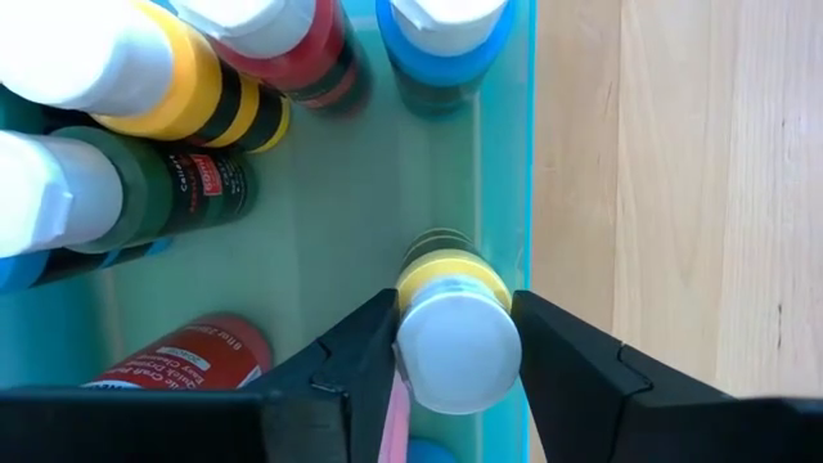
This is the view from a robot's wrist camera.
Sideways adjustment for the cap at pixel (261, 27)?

Left: 0.040 m.

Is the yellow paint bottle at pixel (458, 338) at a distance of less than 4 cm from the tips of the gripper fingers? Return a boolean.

True

